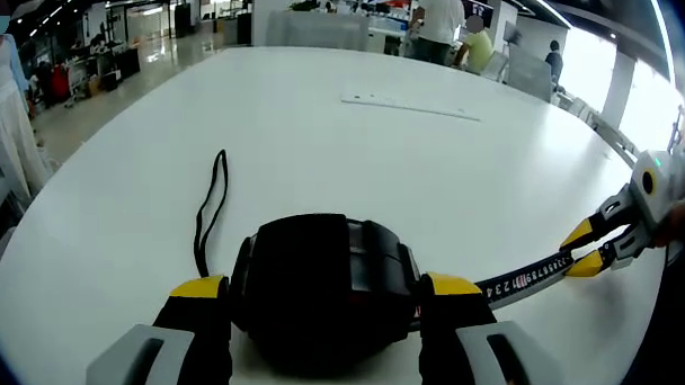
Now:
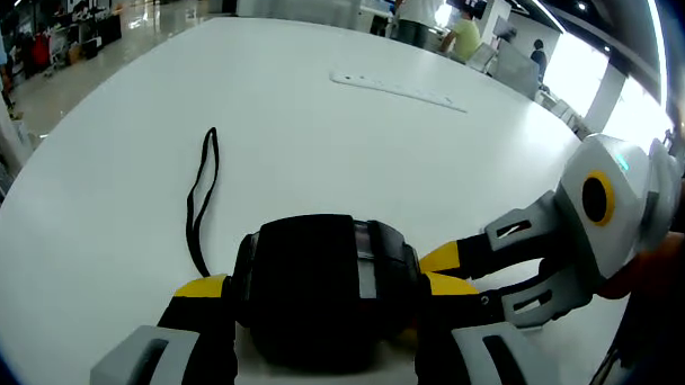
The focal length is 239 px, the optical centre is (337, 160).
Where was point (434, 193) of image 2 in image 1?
[449, 203]
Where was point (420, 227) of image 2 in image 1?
[434, 239]
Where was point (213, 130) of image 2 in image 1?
[223, 152]
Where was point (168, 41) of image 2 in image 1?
[184, 72]
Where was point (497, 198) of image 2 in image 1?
[517, 203]
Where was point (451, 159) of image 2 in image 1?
[466, 168]
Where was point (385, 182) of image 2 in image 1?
[397, 195]
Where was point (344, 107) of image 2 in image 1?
[354, 125]
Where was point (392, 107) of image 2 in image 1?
[404, 121]
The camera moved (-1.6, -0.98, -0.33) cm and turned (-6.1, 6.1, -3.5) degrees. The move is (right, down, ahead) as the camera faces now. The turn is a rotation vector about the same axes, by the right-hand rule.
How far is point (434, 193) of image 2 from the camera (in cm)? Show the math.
Same point in image 1: (449, 203)
Lens distortion: too large to triangulate
Depth by eye ≈ 23.6 cm
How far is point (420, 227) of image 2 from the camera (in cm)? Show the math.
Same point in image 1: (434, 239)
Lens distortion: too large to triangulate
Depth by eye ≈ 19.8 cm
